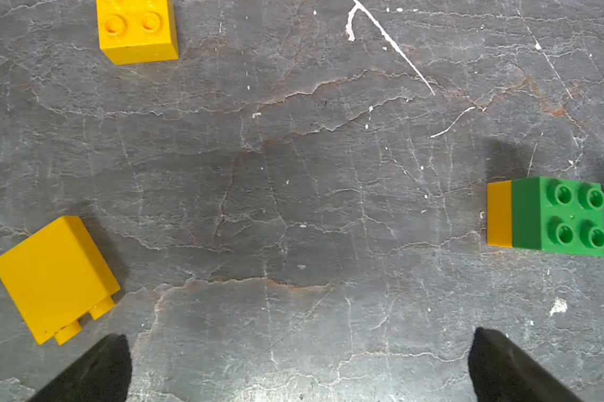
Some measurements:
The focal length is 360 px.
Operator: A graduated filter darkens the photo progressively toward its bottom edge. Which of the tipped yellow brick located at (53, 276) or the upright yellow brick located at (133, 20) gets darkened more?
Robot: The tipped yellow brick
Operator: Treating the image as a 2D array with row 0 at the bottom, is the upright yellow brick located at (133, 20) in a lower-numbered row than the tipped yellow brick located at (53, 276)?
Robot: No
